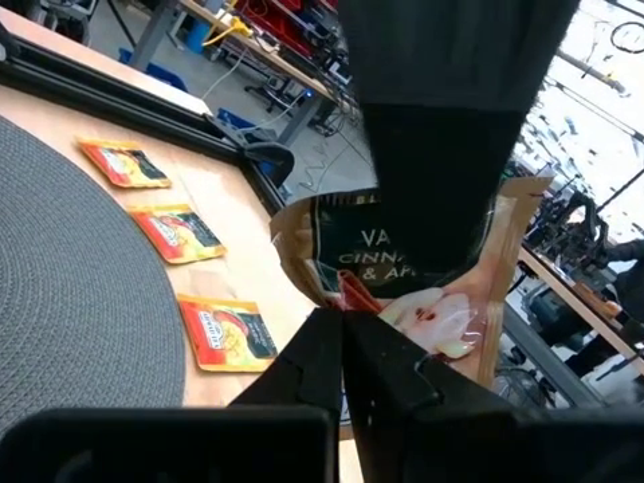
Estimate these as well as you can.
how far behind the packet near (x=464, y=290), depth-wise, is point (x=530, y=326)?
2.49m

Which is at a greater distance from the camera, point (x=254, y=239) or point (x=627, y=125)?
point (x=627, y=125)

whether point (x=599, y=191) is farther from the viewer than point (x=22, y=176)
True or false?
true

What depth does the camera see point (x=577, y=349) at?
2.44m

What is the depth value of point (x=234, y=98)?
3.36m

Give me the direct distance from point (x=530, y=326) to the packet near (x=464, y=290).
2.80m

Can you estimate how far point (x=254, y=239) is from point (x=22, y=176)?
0.22m

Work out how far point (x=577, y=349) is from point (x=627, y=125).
2.26m

